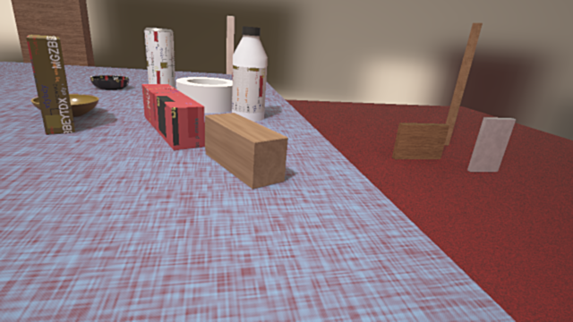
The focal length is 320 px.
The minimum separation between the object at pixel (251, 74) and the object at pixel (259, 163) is 14.7 cm.
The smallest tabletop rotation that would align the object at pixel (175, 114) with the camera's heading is 35°.
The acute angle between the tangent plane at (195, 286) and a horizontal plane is 0°.
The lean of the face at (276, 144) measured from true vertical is 1°.
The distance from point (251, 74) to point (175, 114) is 18.2 cm.
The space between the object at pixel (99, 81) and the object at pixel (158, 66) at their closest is 6.7 cm.
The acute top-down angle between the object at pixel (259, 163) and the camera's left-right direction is 53°.
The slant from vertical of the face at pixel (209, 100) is 0°.
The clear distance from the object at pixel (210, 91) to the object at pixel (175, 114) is 4.7 cm.
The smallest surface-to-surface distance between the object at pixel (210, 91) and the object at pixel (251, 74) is 2.1 cm.
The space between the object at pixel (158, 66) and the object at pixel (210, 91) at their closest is 5.0 cm.
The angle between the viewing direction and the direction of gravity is 69°.
